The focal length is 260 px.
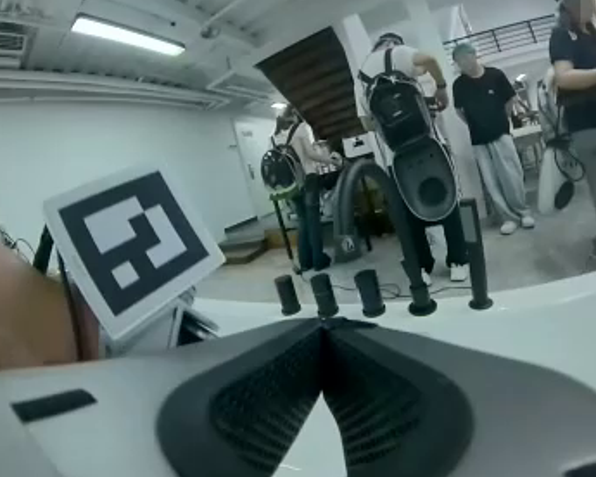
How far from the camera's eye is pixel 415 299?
0.448 m

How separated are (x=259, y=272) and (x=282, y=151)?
1430 millimetres

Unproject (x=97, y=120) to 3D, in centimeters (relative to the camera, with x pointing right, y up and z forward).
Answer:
(-253.2, 134.5, 260.4)

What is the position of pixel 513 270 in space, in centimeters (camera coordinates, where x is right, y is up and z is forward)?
(131.3, -25.1, 132.2)

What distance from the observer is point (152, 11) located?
1630mm

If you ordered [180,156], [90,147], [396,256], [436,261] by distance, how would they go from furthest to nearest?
[180,156]
[90,147]
[396,256]
[436,261]

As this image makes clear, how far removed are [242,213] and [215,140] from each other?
138.6cm

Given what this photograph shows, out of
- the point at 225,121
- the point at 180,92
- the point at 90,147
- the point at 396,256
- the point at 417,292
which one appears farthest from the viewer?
the point at 225,121

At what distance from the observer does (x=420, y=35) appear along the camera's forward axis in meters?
1.911

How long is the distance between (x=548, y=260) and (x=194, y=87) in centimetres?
468.2

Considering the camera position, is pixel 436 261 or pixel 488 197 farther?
pixel 488 197

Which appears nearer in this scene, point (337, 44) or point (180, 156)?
point (337, 44)

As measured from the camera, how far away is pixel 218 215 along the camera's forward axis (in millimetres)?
4245

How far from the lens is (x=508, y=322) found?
34.5cm

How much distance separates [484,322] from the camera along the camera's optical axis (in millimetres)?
365

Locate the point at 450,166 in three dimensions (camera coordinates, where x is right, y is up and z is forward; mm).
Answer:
(788, 351, 1177)

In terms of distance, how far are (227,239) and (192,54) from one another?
2744 mm

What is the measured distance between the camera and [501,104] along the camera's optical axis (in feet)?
4.857

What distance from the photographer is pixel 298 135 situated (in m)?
2.104

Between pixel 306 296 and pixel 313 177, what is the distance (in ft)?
3.262

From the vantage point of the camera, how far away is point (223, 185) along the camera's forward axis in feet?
14.263

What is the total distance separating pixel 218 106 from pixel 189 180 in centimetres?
146.3

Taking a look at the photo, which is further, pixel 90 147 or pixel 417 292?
pixel 90 147
